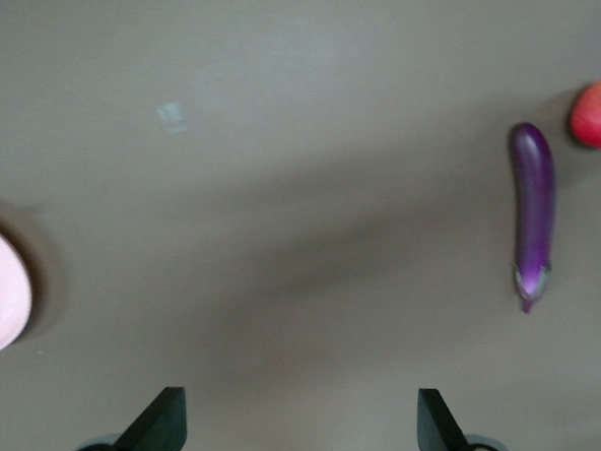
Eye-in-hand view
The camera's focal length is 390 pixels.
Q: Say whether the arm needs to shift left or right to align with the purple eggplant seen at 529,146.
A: right
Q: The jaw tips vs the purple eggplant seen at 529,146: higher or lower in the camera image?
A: lower
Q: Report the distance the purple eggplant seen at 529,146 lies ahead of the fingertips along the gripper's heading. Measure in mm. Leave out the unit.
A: 295
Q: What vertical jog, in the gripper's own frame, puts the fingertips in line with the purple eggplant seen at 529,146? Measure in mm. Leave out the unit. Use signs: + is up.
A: 152
